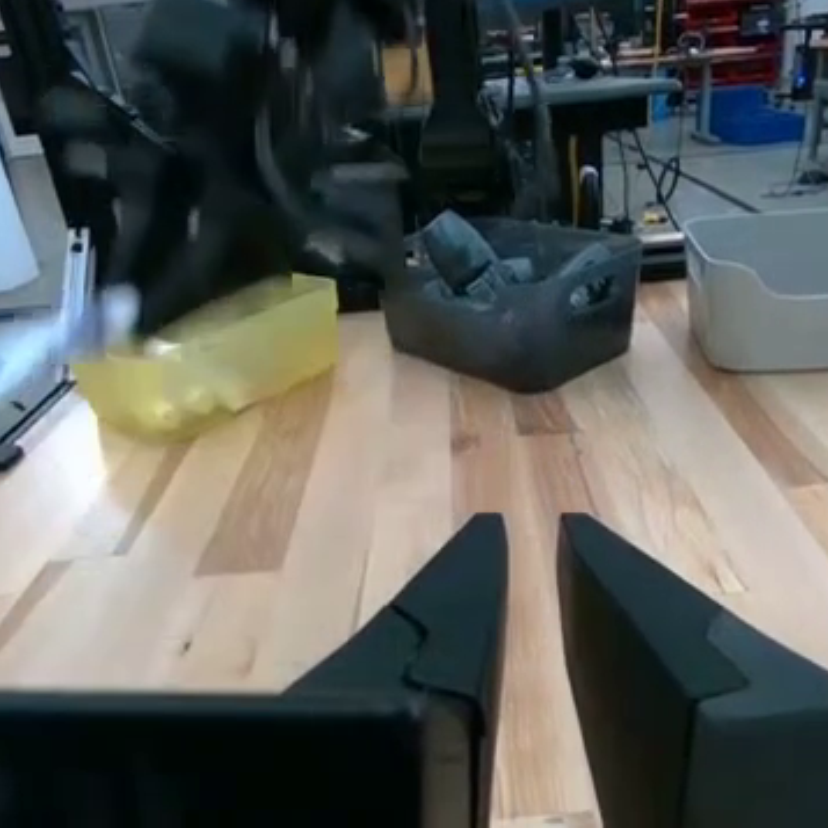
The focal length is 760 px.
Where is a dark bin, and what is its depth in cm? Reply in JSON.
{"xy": [523, 342], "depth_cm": 51.4}
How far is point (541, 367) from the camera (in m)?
0.524
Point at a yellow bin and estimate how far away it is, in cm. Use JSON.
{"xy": [251, 344], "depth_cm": 54.7}
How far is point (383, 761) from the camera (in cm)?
3.5
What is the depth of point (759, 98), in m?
5.324
